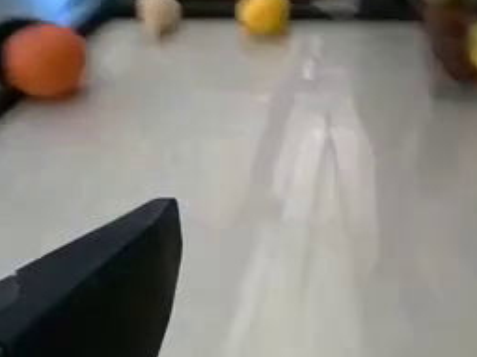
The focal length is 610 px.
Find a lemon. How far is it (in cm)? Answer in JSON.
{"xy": [263, 12], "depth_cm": 69.9}
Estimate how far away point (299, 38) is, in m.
0.72
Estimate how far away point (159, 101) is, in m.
0.60
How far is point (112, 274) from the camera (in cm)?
8.0
